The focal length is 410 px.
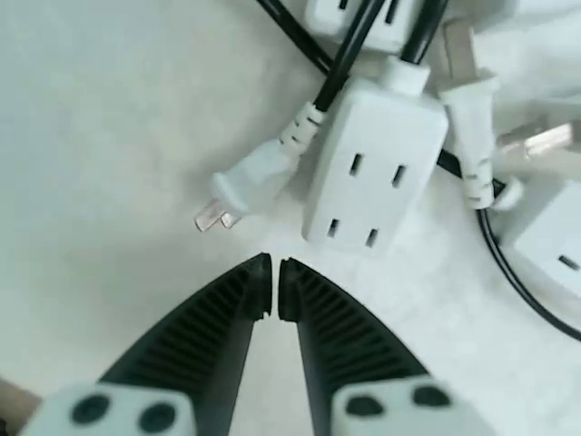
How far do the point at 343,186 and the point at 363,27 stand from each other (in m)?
0.04

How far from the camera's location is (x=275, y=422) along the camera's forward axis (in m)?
0.18

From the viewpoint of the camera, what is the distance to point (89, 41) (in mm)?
126

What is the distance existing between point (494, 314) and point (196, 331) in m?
0.11

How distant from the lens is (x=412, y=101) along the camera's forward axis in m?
0.11

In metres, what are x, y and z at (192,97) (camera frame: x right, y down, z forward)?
(-0.034, -0.038, 0.130)

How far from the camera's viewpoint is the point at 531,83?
0.12 metres

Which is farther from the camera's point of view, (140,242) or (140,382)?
(140,242)

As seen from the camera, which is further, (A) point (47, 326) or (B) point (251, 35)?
(A) point (47, 326)

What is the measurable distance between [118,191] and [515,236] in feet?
0.42

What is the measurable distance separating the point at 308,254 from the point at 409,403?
0.08 m

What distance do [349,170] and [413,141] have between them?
1.9 centimetres

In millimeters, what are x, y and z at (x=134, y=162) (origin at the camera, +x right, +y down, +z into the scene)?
(-56, -19, 139)

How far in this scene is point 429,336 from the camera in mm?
157

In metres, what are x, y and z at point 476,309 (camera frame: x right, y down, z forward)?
(0.065, 0.034, 0.152)

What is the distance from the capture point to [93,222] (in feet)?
0.48

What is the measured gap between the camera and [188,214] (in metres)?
0.14

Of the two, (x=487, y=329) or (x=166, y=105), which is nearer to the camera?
(x=166, y=105)

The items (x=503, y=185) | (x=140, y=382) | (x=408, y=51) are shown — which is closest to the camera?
(x=140, y=382)

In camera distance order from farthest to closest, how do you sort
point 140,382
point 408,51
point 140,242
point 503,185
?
point 140,242 → point 503,185 → point 408,51 → point 140,382

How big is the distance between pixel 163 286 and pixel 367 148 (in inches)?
3.71

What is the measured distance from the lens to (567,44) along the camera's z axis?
11.9cm

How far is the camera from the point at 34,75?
13.0 cm
